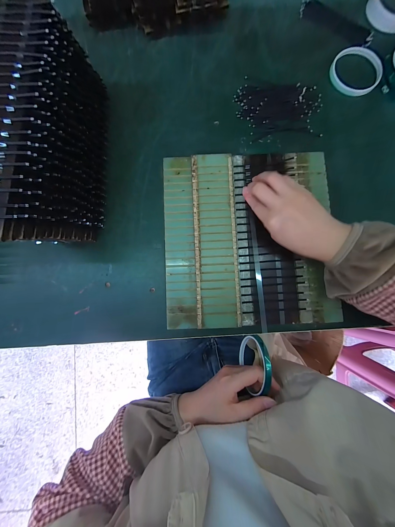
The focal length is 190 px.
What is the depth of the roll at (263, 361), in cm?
28.7
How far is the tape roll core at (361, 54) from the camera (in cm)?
31.6
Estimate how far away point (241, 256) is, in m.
0.278
